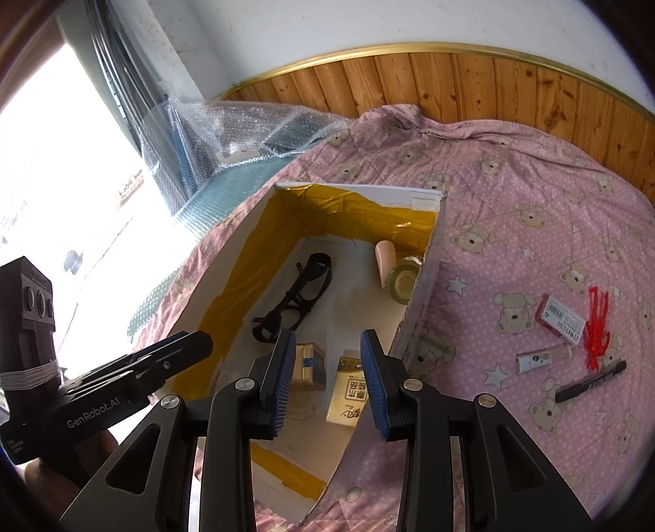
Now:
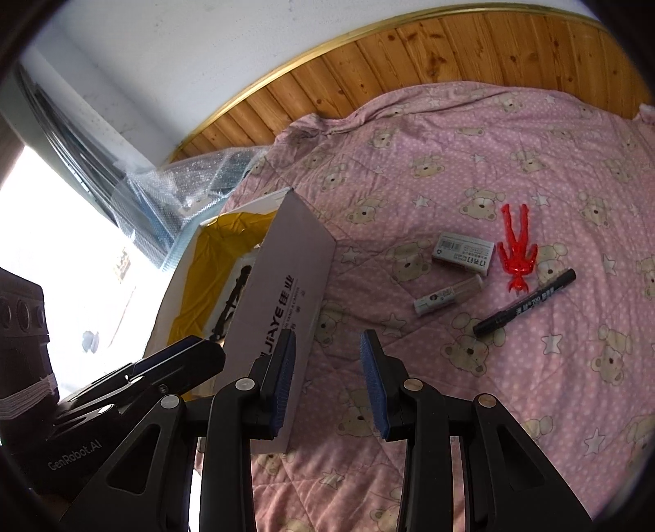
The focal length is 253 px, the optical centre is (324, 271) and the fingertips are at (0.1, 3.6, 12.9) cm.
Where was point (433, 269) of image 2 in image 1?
[535, 328]
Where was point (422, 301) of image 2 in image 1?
[525, 360]
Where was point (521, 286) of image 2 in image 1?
[595, 365]
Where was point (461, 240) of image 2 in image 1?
[563, 309]
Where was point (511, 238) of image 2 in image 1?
[594, 320]
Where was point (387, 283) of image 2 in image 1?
[492, 330]
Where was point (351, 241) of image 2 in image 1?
[457, 268]
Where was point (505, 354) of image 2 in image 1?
[570, 419]
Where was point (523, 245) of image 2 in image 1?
[601, 329]
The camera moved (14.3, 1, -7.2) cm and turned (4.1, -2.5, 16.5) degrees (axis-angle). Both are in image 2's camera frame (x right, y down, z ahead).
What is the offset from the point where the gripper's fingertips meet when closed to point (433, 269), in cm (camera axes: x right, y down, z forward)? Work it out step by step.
In image 1: (535, 328)
Lens distortion: too large to triangulate
Estimated depth ≈ 27.3 cm
Right of the camera ≈ 12.7 cm
Down from the camera ≈ -0.2 cm
From the fingertips = (right, down, depth) - fingertips = (12.7, -0.2, 27.3) - (0.1, 3.6, 12.9) = (12.6, -3.8, 14.4) cm
Is that point where the fingertips would close? no
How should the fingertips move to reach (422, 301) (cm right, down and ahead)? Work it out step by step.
In image 1: (525, 360)
Lens distortion: too large to triangulate
Estimated depth ≈ 25.3 cm
Right of the camera ≈ 10.4 cm
Down from the camera ≈ 3.3 cm
From the fingertips = (right, down, depth) - fingertips = (10.4, 3.3, 25.3) - (0.1, 3.6, 12.9) = (10.3, -0.3, 12.4) cm
Is that point where the fingertips would close? no
